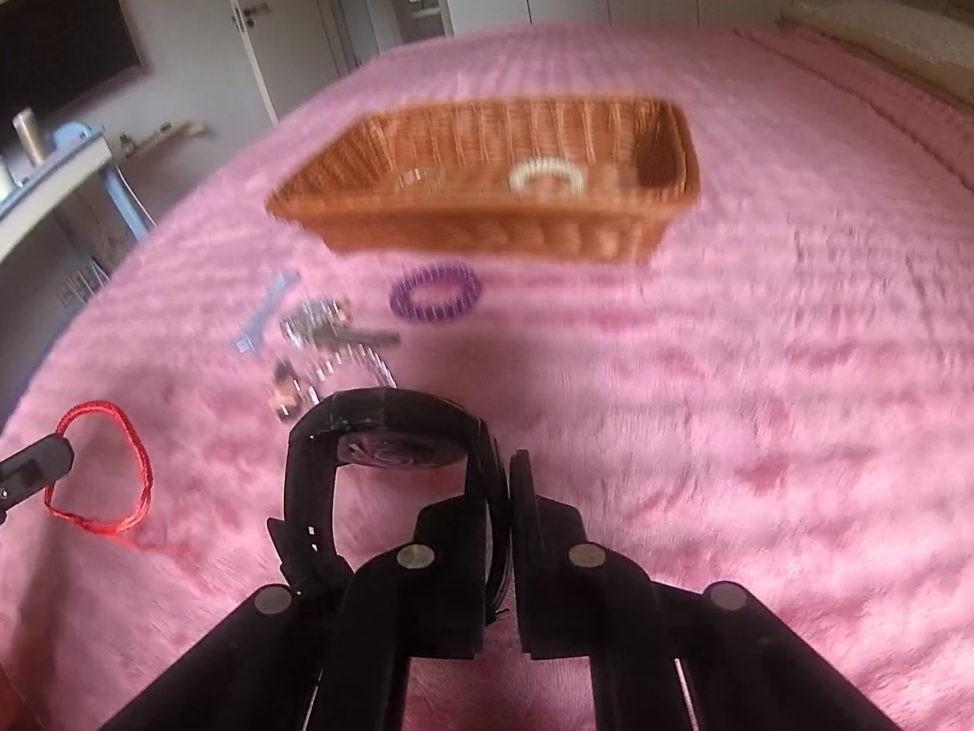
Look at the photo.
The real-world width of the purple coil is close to 5.8 cm.
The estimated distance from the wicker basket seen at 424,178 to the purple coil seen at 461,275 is 15.3 cm.
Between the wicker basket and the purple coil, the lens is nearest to the purple coil.
